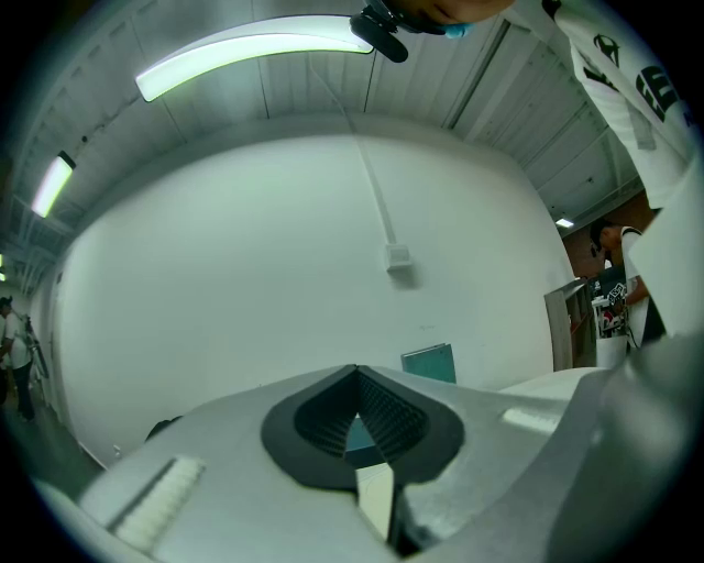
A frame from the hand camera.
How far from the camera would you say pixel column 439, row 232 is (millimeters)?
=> approx. 659 mm
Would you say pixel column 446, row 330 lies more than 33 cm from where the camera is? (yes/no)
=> yes
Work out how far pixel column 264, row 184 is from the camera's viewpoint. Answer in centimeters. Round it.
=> approx. 62 cm
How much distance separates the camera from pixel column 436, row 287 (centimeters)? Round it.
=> approx. 59 cm
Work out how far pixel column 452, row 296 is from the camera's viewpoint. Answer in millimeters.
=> approx. 589 mm
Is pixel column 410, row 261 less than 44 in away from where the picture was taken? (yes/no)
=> yes
